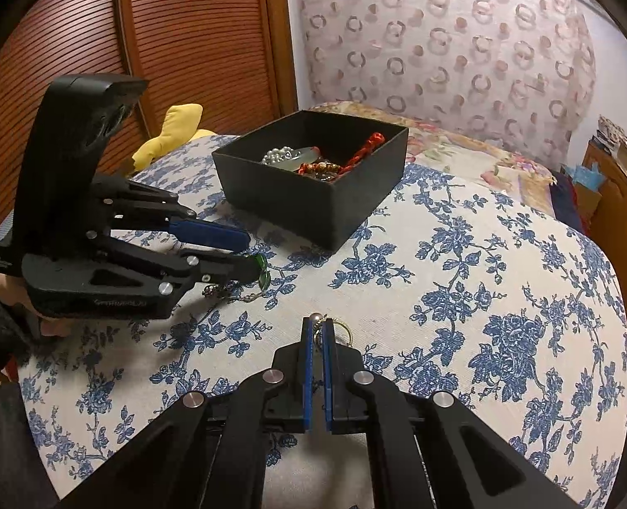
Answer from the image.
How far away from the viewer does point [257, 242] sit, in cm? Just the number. 19.6
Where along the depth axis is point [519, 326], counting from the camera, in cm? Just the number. 12.2
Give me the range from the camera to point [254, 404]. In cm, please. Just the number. 6.6
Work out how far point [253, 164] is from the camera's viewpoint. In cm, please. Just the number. 17.0
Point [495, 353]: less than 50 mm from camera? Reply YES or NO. NO
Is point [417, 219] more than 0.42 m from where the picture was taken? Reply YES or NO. NO
